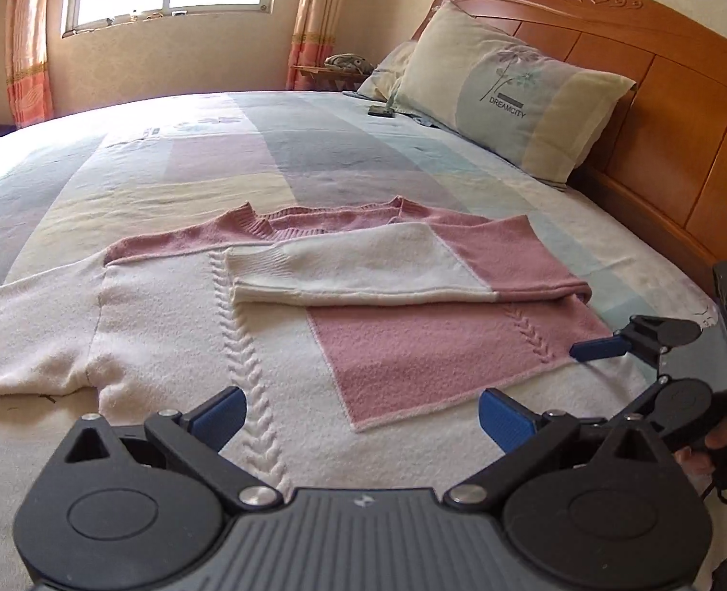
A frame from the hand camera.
> Estimate the camera's range to the surface at (111, 90). Answer in m. Number only.
1.562
> does the surface at (105, 305) sit closer to the lens than the surface at (578, 168) does
Yes.
> Which is nearest the camera out of the surface at (359, 428) and the surface at (349, 234)?
surface at (359, 428)
> Roughly how far is the surface at (578, 168) from the surface at (111, 90) in the actual scene? Answer in m. Number only.
2.485
> Is the surface at (544, 286) at less than 0.4 meters from the camera?
Yes.
